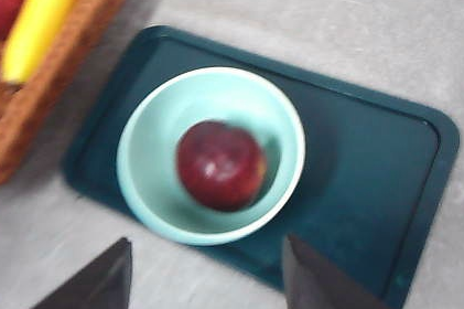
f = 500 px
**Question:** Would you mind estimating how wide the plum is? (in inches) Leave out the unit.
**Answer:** 2.4

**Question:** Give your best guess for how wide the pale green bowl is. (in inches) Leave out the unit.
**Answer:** 4.9

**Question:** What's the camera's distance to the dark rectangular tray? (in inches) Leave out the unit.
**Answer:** 13.5

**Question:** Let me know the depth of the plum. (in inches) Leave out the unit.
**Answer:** 12.3

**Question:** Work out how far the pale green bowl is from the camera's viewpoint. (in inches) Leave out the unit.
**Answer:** 13.5

